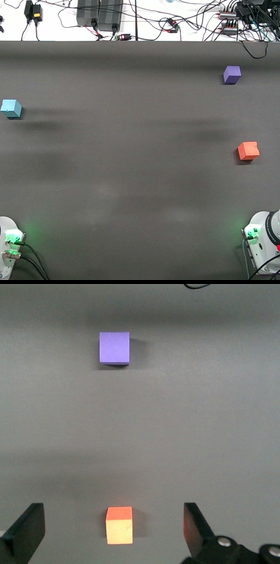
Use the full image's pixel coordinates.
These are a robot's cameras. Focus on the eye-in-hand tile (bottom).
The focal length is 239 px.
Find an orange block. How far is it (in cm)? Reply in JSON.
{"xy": [119, 524], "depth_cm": 54.5}
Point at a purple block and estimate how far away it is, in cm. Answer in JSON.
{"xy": [114, 347], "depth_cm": 48.8}
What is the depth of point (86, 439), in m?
0.577
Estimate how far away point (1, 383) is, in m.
0.560
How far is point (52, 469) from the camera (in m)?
0.590
